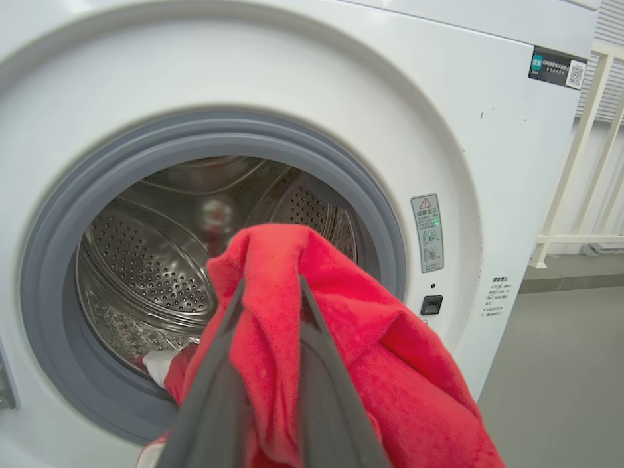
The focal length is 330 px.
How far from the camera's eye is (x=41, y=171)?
18.3cm

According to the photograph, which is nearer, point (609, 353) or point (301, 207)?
point (301, 207)

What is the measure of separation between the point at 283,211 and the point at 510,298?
1.163 ft

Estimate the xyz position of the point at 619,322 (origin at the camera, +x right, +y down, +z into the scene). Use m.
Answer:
(1.107, 0.321, 1.247)

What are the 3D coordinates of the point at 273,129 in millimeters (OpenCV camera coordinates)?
(-26, -71, 222)

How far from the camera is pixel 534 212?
31.5 centimetres

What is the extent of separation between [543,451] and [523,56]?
2.657 feet

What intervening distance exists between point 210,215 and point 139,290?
0.18 m

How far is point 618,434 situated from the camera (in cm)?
77.1

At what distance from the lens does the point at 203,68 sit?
194 millimetres

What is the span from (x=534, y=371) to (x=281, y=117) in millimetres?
1079

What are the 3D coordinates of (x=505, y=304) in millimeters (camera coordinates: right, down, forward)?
(196, 72, 351)

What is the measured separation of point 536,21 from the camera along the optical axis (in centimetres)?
25.0

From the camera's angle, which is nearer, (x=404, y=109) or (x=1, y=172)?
(x=1, y=172)

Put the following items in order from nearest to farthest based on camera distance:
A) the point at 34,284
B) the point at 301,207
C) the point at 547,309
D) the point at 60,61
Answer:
the point at 60,61, the point at 34,284, the point at 301,207, the point at 547,309

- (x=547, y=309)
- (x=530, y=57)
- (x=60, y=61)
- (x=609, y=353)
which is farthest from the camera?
(x=547, y=309)

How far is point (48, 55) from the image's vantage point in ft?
0.51

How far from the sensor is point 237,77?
203 millimetres

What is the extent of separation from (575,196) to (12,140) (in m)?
1.79

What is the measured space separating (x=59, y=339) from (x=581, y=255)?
6.655 ft

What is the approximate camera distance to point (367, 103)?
0.24 metres

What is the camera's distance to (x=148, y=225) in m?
0.51
